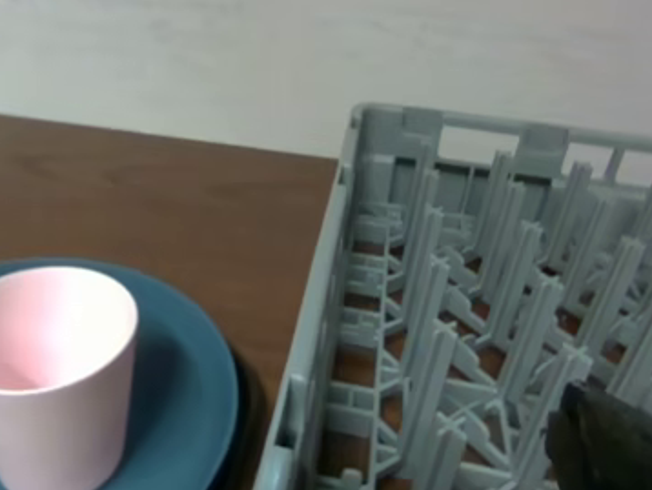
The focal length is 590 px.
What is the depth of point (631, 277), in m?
0.326
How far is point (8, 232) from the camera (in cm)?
45.8
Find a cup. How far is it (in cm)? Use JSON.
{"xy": [35, 341], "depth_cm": 27.1}
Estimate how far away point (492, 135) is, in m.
0.508
